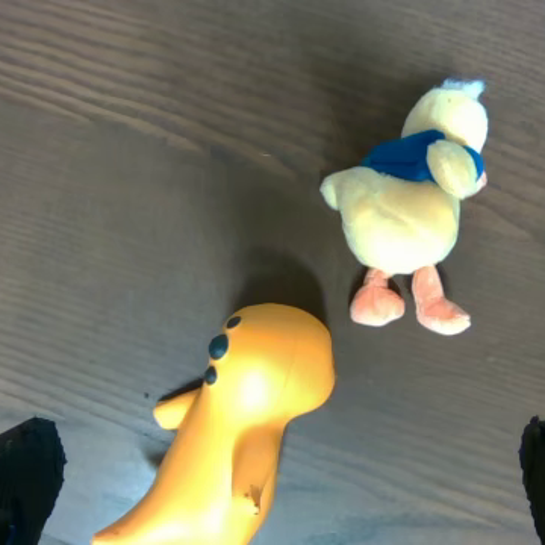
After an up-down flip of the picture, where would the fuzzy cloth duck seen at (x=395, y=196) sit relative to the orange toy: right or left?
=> Right
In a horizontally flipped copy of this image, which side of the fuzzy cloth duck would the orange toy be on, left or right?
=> Right
